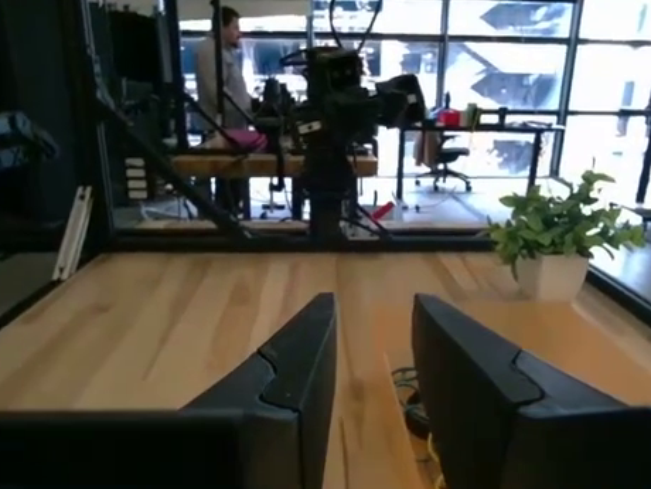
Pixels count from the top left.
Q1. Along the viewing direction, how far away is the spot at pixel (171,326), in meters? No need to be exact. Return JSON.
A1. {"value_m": 0.52}

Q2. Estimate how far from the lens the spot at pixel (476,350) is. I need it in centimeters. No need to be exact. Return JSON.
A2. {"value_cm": 8}

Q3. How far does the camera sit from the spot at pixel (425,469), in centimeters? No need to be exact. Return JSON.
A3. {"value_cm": 32}

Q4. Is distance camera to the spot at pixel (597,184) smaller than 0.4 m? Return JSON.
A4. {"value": false}

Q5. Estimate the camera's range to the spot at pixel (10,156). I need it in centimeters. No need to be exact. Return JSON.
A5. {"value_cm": 78}

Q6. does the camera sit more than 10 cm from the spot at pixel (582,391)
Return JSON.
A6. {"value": false}

